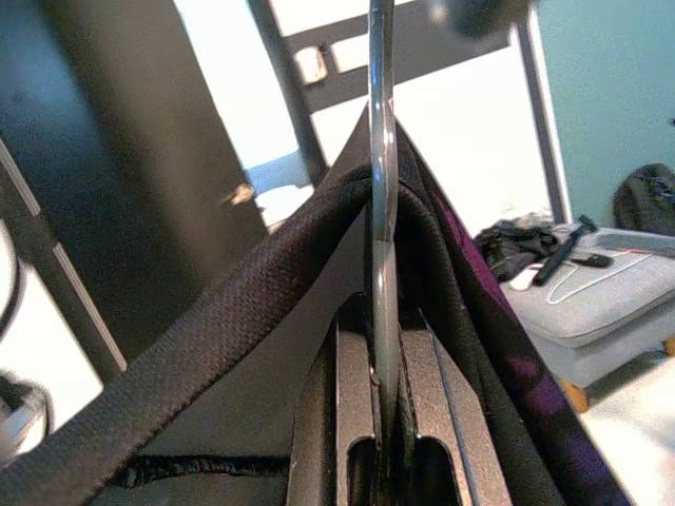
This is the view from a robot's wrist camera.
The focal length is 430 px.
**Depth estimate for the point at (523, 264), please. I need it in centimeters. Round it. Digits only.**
116

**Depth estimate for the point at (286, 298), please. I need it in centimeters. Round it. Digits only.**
8

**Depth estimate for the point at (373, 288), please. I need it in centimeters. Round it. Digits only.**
8

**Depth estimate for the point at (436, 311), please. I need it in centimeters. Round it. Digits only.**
10

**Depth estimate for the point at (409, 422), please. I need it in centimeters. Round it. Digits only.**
7

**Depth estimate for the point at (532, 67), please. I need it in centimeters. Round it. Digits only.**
135

